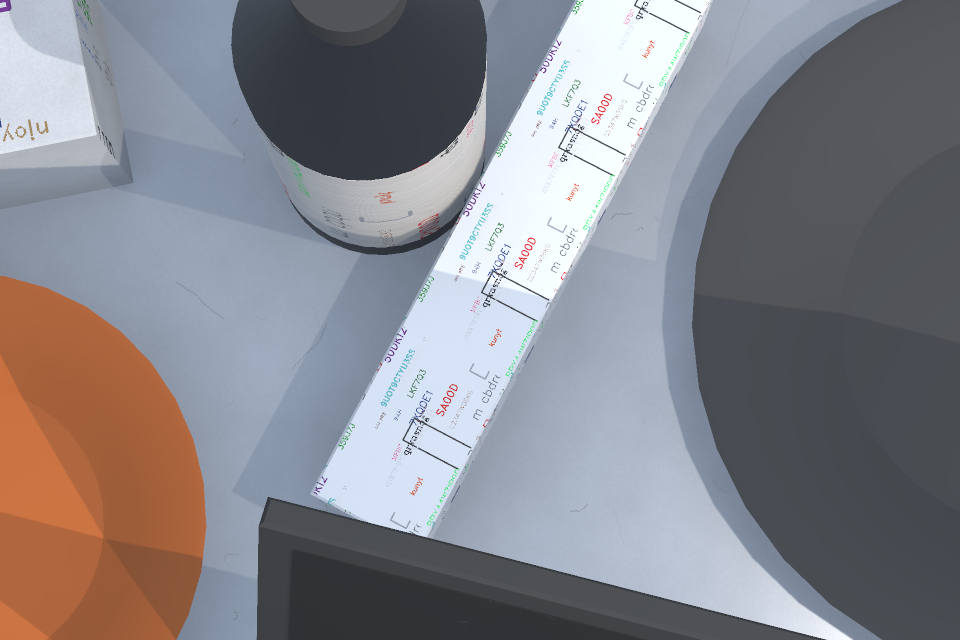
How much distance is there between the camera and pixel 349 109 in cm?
57.0

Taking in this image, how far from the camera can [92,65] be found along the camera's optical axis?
0.684m

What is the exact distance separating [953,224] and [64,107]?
0.958 ft

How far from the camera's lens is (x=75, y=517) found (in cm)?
71.2

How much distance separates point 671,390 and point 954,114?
132 mm

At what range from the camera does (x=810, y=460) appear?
0.708 meters

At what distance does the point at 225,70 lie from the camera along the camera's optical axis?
2.420 ft

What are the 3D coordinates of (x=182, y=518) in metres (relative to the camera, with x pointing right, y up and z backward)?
(-0.095, -0.063, -0.697)

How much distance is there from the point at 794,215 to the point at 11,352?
0.260 metres

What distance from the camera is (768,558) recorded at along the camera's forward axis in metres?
0.715

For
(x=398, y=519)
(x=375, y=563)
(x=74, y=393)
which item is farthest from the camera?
(x=74, y=393)

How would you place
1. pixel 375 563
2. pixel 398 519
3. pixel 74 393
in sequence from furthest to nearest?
pixel 74 393 > pixel 398 519 > pixel 375 563

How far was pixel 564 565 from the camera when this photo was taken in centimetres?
71.4

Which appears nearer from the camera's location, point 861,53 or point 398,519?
point 398,519

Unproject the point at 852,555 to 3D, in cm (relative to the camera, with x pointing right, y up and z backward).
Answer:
(11.9, -7.5, -70.1)

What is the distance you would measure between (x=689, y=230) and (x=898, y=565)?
0.424 feet

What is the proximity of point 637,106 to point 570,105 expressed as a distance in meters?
0.021

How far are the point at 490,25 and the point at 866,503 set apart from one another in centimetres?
20.3

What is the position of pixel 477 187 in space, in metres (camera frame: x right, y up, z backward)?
(-0.001, 0.041, -0.683)

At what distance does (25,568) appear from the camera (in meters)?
0.710

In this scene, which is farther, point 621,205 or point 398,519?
point 621,205

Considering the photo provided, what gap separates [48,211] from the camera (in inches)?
28.76
